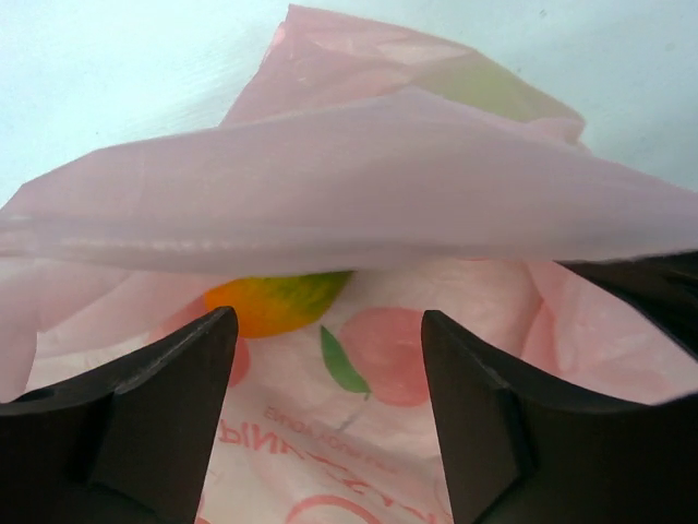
- Q: how far are the fingertips from the orange-and-green fruit @ x=278, y=298 in cm?
- The orange-and-green fruit @ x=278, y=298 lies roughly 9.9 centimetres from the fingertips.
